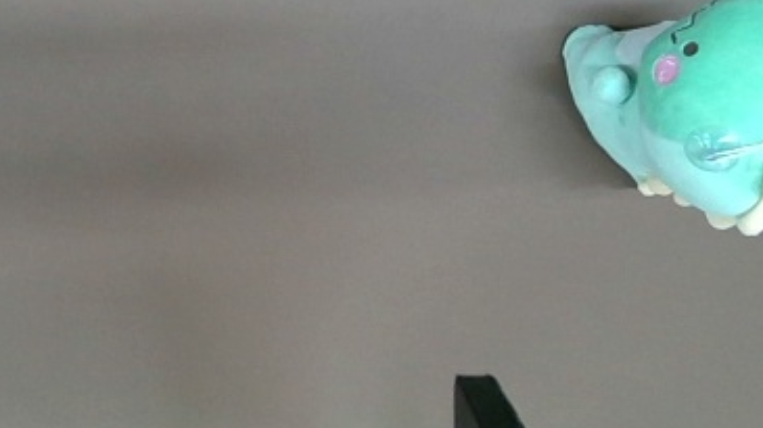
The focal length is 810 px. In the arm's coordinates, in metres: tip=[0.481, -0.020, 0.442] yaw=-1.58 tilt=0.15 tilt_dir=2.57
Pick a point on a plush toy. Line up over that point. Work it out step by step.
Plush toy: pixel (718, 105)
Spot straight below the gripper: (296, 36)
Gap right in the image ~ 0.227 m
Gap up in the image ~ -0.010 m
Image right, in the arm's axes = (cos(yaw), sin(yaw)) = (cos(-1.58), sin(-1.58)) = (-0.009, -1.000)
Image up, in the arm's axes = (-sin(yaw), cos(yaw)) = (1.000, -0.009)
Move = gap right * image right + gap up * image up = 0.227 * (-0.009, -1.000) + (-0.010) * (1.000, -0.009) = (-0.012, -0.227) m
Target = tip + move = (0.481, -0.020) + (-0.012, -0.227) = (0.469, -0.247) m
Length of the move = sqrt((-0.012)**2 + (-0.227)**2) = 0.227 m
Lined up before the move (within 0.02 m)? 0.227 >= 0.02, so no
